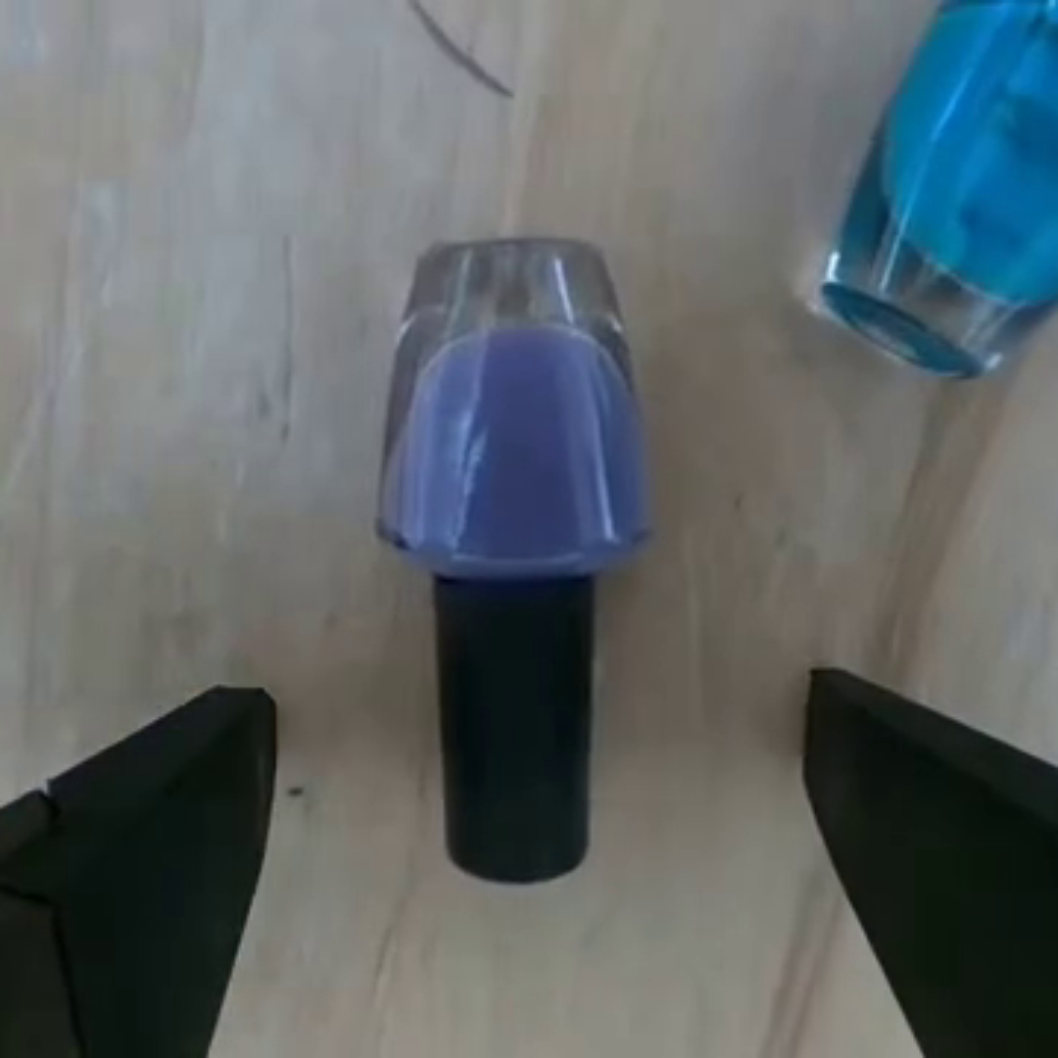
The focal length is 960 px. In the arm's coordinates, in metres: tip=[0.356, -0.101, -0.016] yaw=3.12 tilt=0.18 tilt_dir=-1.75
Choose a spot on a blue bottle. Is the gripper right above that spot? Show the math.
Blue bottle: pixel (1018, 148)
Spot straight below the gripper: (539, 704)
Gap right in the image ≈ 0.035 m
Gap up in the image ≈ 0.055 m
Image right, in the arm's axes = (cos(yaw), sin(yaw)) = (cos(3.12), sin(3.12)) = (-1.000, 0.022)
Image up, in the arm's axes = (-sin(yaw), cos(yaw)) = (-0.022, -1.000)
Move = gap right * image right + gap up * image up = 0.035 * (-1.000, 0.022) + 0.055 * (-0.022, -1.000) = (-0.036, -0.054) m
New position = tip + move = (0.356, -0.101) + (-0.036, -0.054) = (0.320, -0.155) m
Distance to move = sqrt((-0.036)^2 + (-0.054)^2) = 0.065 m
Lined up (within 0.02 m)? 0.065 >= 0.02, so no
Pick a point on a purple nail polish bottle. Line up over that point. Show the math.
Purple nail polish bottle: pixel (509, 559)
Spot straight below the gripper: (539, 704)
Gap right in the image ≈ -0.006 m
Gap up in the image ≈ 0.022 m
Image right, in the arm's axes = (cos(yaw), sin(yaw)) = (cos(3.12), sin(3.12)) = (-1.000, 0.022)
Image up, in the arm's axes = (-sin(yaw), cos(yaw)) = (-0.022, -1.000)
Move = gap right * image right + gap up * image up = -0.006 * (-1.000, 0.022) + 0.022 * (-0.022, -1.000) = (0.006, -0.022) m
New position = tip + move = (0.356, -0.101) + (0.006, -0.022) = (0.362, -0.123) m
Distance to move = sqrt(0.006^2 + (-0.022)^2) = 0.023 m
Lined up before moving (within 0.02 m)? 0.023 >= 0.02, so no
